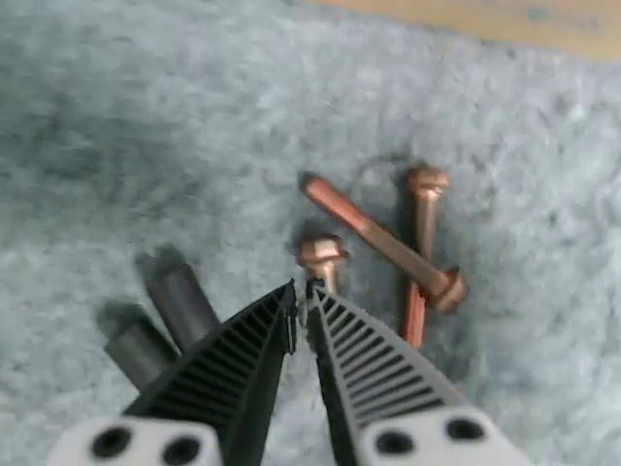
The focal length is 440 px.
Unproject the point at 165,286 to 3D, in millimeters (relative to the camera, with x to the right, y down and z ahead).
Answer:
(-51, 19, 154)

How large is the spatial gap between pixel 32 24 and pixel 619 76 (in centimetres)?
24.8

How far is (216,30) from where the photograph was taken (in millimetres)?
172

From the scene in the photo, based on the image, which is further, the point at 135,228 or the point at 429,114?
the point at 429,114

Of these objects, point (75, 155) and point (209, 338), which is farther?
point (75, 155)

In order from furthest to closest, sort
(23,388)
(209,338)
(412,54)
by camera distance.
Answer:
1. (412,54)
2. (23,388)
3. (209,338)

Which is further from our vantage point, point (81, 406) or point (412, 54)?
point (412, 54)

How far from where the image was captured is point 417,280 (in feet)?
0.55

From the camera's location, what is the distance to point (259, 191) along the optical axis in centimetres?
17.3

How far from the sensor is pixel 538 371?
0.19m

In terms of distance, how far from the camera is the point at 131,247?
0.539 ft

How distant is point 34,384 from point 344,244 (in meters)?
0.13

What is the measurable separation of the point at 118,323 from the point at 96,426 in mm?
93

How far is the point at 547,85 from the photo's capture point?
0.640 feet

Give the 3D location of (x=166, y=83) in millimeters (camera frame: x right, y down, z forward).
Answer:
(-55, -57, 168)

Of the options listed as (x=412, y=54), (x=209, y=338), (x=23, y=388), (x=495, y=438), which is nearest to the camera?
(x=495, y=438)

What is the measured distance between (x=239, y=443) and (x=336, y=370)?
25mm

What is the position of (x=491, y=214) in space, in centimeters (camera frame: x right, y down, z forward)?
(7.7, -0.8, 18.9)

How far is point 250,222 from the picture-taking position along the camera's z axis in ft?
0.56

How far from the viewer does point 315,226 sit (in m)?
0.18

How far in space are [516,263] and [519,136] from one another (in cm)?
5.5

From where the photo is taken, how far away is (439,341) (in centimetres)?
18.4

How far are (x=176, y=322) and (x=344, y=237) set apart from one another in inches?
2.84
